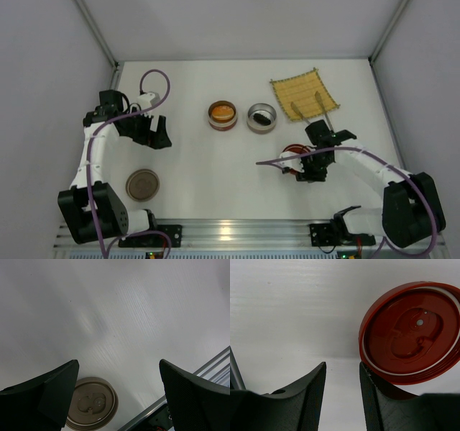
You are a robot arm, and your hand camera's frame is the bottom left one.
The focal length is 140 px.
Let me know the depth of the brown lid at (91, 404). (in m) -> 0.296 m
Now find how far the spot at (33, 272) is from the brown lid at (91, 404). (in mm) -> 266 mm
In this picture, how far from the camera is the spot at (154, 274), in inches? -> 11.1 in
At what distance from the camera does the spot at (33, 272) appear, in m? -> 0.222 m
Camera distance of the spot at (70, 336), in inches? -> 10.2 in
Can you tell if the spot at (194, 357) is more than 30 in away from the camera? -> no
